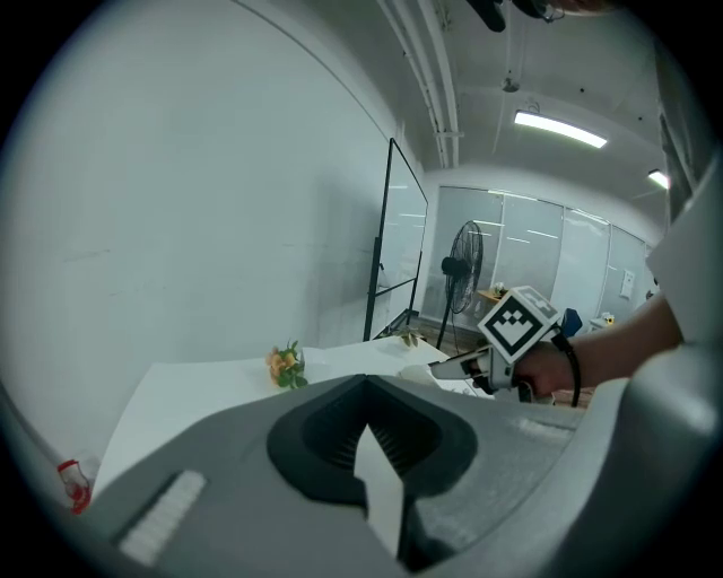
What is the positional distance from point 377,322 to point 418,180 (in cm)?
221.8

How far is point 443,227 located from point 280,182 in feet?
8.592

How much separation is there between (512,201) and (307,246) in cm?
305.3

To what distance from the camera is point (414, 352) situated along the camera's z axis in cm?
55.5

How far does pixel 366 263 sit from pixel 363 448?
128.4 centimetres

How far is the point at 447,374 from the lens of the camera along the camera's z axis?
22.8 cm

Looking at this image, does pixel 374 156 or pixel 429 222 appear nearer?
pixel 374 156

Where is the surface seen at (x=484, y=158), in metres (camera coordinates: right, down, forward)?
(1.972, -2.156, 2.004)

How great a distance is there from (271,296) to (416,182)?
1.368 metres

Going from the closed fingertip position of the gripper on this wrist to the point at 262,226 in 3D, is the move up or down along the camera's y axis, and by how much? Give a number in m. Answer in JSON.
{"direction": "up", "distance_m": 0.314}

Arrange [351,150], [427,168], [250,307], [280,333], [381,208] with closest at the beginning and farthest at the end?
1. [250,307]
2. [280,333]
3. [351,150]
4. [381,208]
5. [427,168]

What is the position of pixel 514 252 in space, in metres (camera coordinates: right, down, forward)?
(2.335, -0.599, 2.083)

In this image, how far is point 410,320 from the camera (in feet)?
9.155

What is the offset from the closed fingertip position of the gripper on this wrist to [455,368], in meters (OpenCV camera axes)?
(0.128, 0.059, 0.108)

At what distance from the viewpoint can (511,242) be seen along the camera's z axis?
2084 millimetres

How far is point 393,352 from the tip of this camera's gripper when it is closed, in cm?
47.0

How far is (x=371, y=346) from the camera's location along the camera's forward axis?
0.571 m

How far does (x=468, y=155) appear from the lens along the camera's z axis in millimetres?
2111

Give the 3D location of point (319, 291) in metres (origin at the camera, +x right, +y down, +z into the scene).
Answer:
(-0.254, 0.004, 0.989)

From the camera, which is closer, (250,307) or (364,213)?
(250,307)

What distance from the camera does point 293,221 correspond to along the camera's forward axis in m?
0.727

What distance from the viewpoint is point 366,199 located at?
47.67 inches

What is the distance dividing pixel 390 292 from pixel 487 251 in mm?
1743

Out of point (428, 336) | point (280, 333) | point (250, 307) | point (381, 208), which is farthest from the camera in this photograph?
point (428, 336)

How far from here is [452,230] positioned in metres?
2.492

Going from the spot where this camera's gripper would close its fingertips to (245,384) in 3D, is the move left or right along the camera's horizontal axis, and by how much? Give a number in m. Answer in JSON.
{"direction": "left", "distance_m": 0.274}

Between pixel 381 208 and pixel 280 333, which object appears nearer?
pixel 280 333
